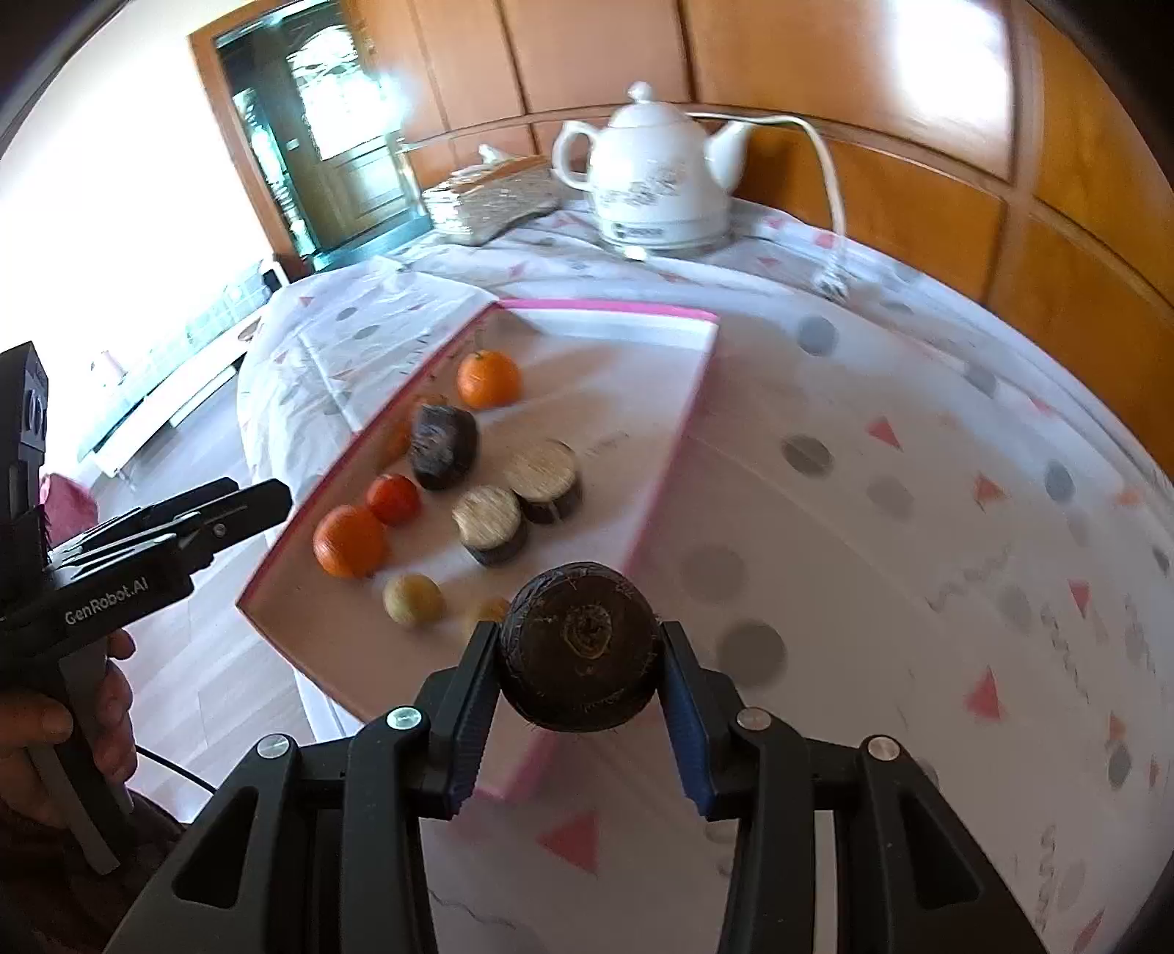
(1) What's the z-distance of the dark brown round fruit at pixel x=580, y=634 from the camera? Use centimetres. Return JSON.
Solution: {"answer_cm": 10.5}
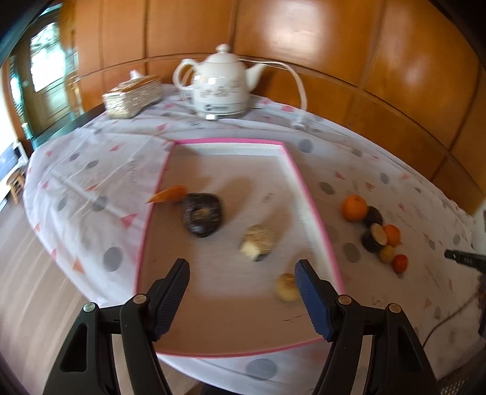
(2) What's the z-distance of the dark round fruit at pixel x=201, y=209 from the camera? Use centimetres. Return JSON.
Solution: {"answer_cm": 19.6}
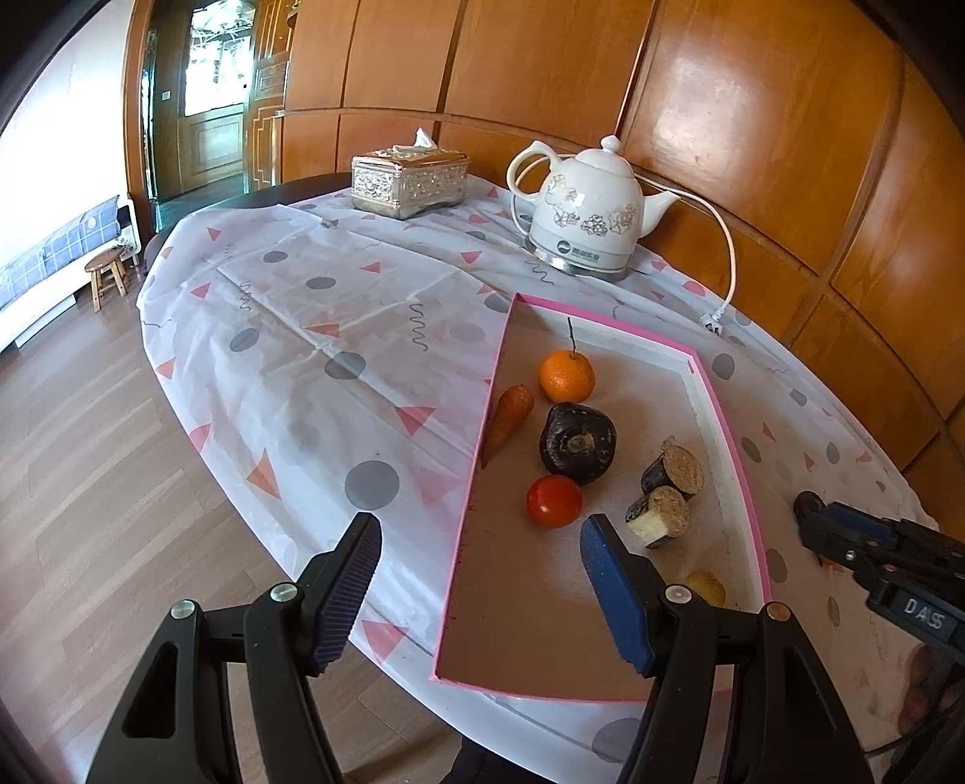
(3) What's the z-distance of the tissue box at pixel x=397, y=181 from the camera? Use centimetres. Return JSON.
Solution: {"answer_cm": 44.4}
